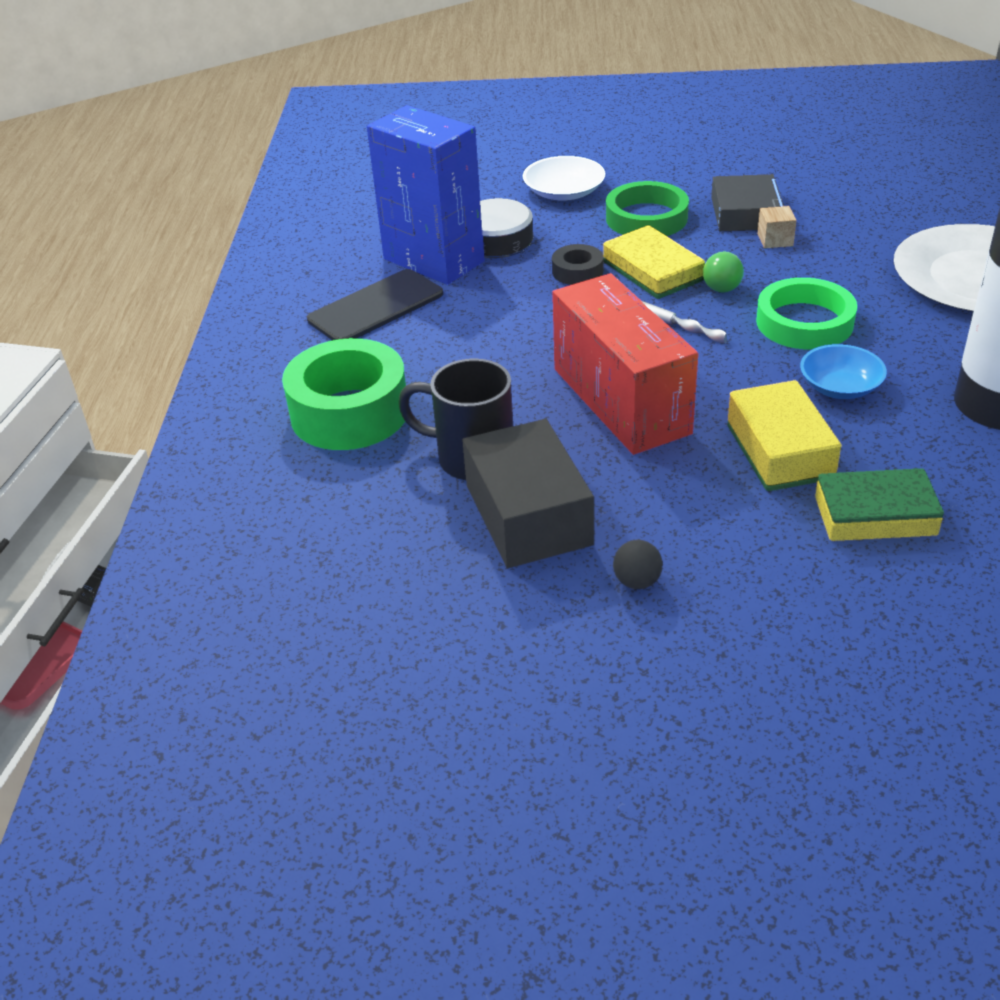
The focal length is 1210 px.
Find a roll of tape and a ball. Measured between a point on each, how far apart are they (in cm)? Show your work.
Roll of tape: pixel (577, 263), depth ≈ 136.4 cm
Ball: pixel (723, 272), depth ≈ 127.5 cm
Gap across the image ≈ 15.1 cm
Depth gap = 136.4 − 127.5 = 8.9 cm
Straight-line distance = √(gap across the image² + depth gap²) = √(15.1² + 8.9²) = 17.5 cm
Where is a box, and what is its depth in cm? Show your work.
Position in the image: (427, 193)
Edges: (420, 110), (431, 277)
Apparent span = √((431 − 420)² + (277 − 110)²) = 167 px
True span ≈ 17.7 cm
Distance = focal length × true span ÷ apparent span = 1210 × 17.7 ÷ 167 = 128.2 cm
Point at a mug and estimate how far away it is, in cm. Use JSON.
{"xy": [461, 417], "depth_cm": 104.3}
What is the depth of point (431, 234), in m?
1.316
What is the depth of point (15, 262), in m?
3.094
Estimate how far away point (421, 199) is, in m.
1.295
